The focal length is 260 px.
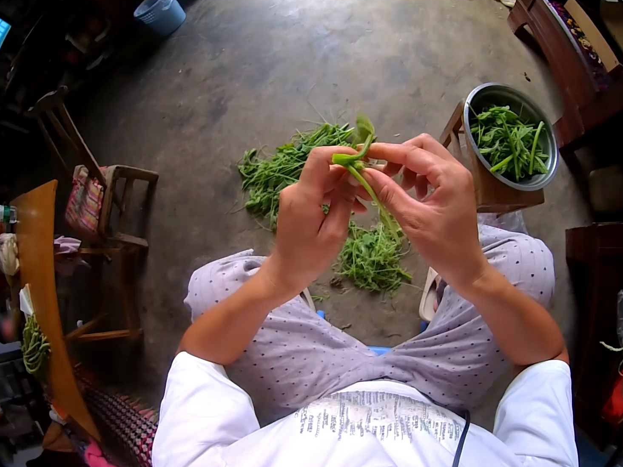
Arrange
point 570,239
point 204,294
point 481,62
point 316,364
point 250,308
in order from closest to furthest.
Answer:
point 250,308 < point 204,294 < point 316,364 < point 570,239 < point 481,62

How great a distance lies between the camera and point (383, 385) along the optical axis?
0.390 m

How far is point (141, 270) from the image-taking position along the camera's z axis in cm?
99.7

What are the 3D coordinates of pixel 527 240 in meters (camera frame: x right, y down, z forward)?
(0.295, 0.011, 0.270)

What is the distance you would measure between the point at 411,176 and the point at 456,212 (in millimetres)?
65

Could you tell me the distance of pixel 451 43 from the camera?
778 millimetres

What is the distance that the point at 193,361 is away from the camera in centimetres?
27.8

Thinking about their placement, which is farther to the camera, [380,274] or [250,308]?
[380,274]

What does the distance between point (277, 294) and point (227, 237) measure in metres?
0.746

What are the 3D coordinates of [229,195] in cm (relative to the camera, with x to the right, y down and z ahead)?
(-30.5, -14.0, 93.0)

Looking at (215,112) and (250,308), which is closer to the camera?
(250,308)

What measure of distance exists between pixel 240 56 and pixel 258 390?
1.213 m

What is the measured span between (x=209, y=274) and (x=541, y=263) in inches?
18.50

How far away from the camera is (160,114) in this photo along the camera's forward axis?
1003 millimetres

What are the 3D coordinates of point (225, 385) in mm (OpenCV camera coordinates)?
(-106, 183, 266)

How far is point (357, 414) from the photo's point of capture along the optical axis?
0.257 meters

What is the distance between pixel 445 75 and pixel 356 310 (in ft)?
3.063

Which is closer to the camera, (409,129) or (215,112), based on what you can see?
(409,129)

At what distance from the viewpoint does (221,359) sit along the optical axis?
0.294m

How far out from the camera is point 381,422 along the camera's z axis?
24.4cm

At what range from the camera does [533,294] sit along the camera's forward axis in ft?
0.774

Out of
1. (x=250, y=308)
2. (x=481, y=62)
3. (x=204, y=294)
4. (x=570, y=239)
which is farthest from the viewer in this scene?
(x=481, y=62)

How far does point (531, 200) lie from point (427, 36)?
0.837 metres
